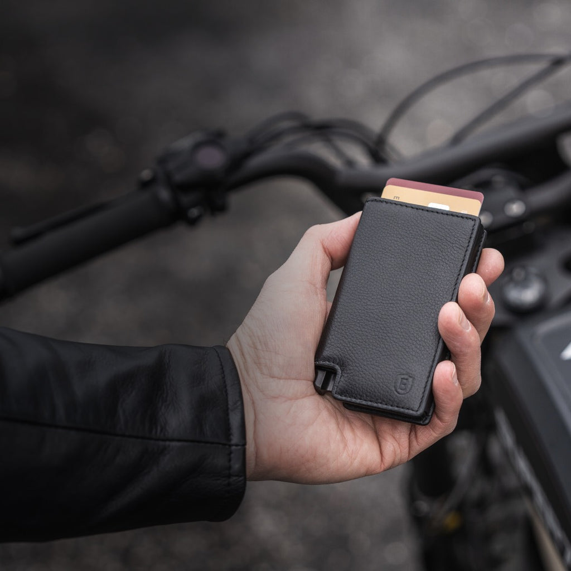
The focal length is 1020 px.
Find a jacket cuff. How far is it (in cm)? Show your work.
Position in the image: (233, 434)
Endpoints: (224, 347), (235, 512)
Size in the image = √((235 - 224)² + (512 - 347)²) = 165 px
True size ≈ 8.2 cm
Distance from the camera = focal length · true size / size in the image = 1020 · 8.2 / 165 = 50.7 cm
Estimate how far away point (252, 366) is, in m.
0.55
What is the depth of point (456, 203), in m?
0.52
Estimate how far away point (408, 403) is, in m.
0.49
